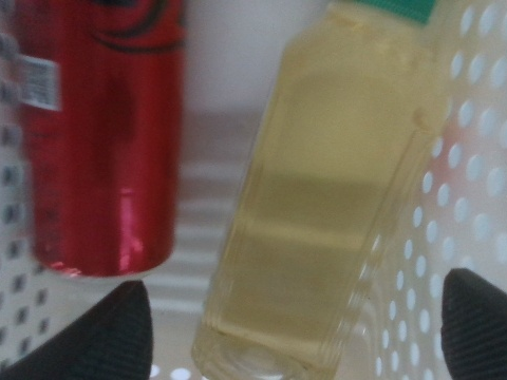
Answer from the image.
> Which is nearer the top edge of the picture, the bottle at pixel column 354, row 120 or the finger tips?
The bottle at pixel column 354, row 120.
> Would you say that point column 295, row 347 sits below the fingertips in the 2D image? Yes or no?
Yes.
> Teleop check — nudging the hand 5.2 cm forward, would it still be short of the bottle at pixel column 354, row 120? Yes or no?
Yes.
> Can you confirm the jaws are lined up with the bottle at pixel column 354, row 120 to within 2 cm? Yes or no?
No.
